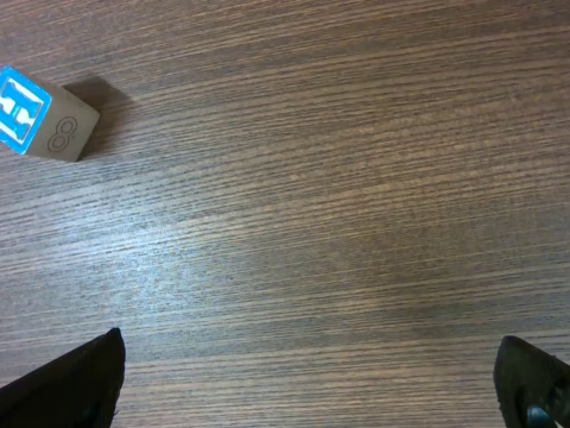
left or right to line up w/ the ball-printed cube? Left
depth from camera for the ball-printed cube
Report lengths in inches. About 7in
